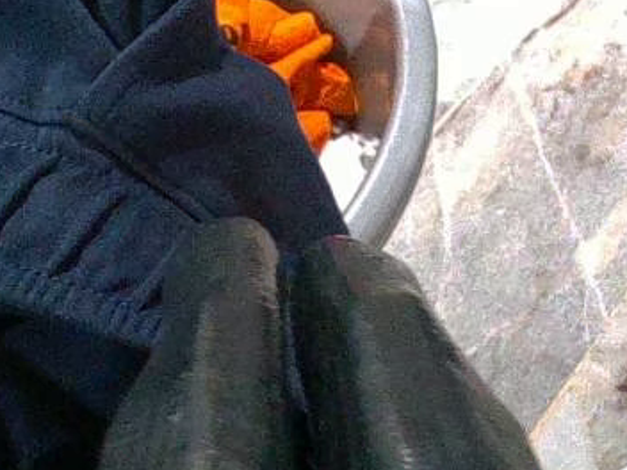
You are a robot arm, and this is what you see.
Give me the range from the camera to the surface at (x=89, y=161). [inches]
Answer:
4.9 inches
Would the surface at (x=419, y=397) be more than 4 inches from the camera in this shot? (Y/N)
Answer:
N
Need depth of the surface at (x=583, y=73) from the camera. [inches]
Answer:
41.1 inches
